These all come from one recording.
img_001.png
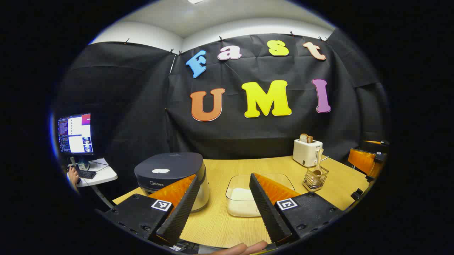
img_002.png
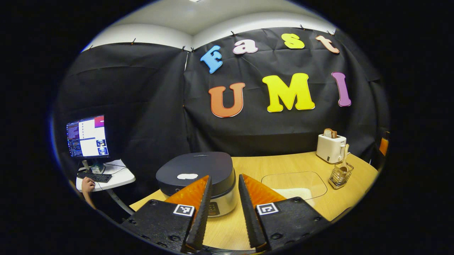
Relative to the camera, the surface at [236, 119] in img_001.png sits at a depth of 85 cm.
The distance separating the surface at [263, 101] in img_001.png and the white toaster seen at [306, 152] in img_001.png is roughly 50 cm.
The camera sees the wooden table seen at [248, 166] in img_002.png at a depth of 64 cm.
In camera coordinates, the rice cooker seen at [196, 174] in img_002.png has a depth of 24 cm.
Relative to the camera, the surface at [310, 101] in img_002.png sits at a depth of 59 cm.
